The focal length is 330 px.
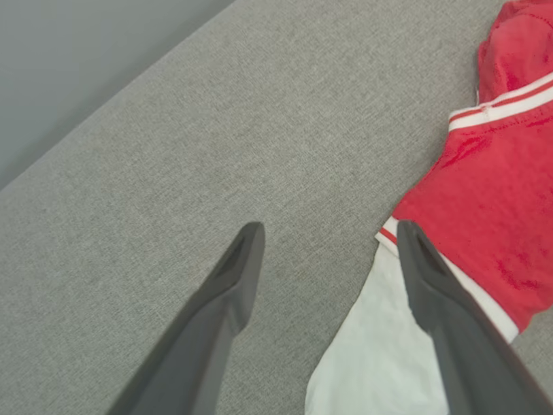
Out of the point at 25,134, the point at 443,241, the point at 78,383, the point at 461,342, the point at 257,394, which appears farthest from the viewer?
the point at 25,134

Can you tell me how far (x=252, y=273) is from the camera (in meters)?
0.090

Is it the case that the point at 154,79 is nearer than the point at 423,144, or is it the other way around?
the point at 423,144

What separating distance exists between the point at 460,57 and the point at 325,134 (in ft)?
0.346

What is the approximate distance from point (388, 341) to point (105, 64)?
1.605 ft

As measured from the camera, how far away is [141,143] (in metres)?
0.247

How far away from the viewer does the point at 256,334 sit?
0.200 metres

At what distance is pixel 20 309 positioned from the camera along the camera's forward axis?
9.38 inches

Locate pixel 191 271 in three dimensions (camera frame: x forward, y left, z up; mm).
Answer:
(215, 53, -40)

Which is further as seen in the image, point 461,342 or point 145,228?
point 145,228

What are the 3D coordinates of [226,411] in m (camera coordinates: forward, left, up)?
(0.197, 0.030, -0.120)

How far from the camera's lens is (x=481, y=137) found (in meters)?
0.173

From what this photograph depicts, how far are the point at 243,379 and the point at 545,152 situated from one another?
213 millimetres

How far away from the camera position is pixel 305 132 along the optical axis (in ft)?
0.720

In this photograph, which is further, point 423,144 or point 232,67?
point 232,67

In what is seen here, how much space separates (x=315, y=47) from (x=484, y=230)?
6.56 inches

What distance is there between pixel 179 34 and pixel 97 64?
0.115 m

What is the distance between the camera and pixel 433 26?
217 millimetres

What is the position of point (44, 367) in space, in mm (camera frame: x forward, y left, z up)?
(225, 149, -103)

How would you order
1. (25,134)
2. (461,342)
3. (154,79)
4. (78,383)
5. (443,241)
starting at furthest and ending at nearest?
(25,134)
(154,79)
(78,383)
(443,241)
(461,342)

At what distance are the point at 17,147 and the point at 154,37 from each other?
9.85 inches

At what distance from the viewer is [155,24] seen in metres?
0.454

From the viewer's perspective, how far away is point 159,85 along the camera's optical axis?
0.858ft
